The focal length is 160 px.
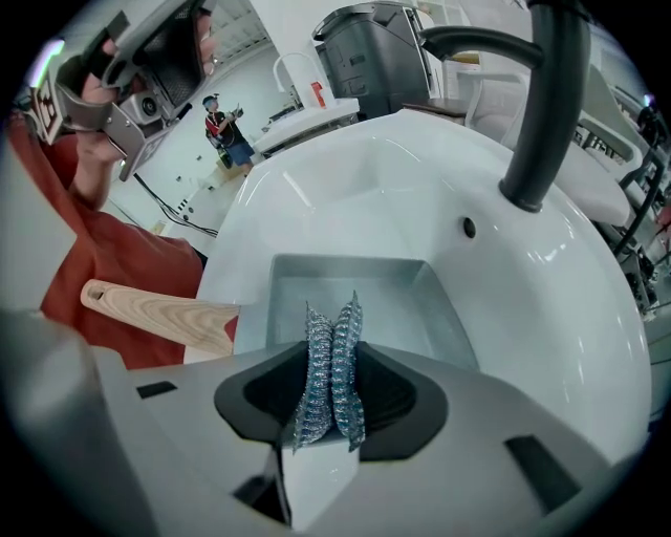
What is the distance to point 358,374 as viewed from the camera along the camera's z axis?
0.276ft

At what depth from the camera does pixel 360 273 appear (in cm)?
19.8

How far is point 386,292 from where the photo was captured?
0.645ft

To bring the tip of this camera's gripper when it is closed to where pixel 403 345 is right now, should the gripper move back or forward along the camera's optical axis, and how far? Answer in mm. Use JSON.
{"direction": "forward", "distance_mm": 52}

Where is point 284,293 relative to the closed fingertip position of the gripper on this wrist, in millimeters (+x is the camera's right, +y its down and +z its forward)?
(-47, -27, 54)

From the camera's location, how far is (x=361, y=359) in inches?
3.25

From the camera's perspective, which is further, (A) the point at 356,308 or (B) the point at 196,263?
(B) the point at 196,263

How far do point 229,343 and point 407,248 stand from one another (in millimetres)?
232

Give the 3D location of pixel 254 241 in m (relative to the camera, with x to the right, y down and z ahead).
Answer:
(-0.108, -0.035, 0.194)

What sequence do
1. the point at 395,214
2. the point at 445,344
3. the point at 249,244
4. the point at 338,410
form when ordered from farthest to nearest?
the point at 395,214, the point at 249,244, the point at 445,344, the point at 338,410

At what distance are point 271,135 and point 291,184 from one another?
1.603 feet

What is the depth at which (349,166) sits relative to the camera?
268mm

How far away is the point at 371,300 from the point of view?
193 millimetres

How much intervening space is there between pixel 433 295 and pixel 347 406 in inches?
6.36

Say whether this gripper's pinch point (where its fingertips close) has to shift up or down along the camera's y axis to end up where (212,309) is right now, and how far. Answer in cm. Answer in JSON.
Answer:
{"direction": "up", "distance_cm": 2.3}

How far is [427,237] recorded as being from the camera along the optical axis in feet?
0.647

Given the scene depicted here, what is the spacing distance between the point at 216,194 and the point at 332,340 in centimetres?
335.6

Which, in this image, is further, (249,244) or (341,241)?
(341,241)

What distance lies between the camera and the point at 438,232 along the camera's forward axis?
0.569ft

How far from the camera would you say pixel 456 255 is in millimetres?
148

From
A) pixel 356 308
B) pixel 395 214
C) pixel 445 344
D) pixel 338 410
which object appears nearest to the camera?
pixel 338 410

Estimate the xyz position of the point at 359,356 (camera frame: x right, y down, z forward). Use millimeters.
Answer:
(13, 51, 85)

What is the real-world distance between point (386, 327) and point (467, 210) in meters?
0.150

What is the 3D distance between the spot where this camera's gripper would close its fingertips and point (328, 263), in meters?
0.093

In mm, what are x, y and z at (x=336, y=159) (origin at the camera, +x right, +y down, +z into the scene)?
(-1, -204, 264)

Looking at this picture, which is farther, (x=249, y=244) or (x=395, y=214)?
(x=395, y=214)

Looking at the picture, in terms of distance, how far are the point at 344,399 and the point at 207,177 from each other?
13.151 feet
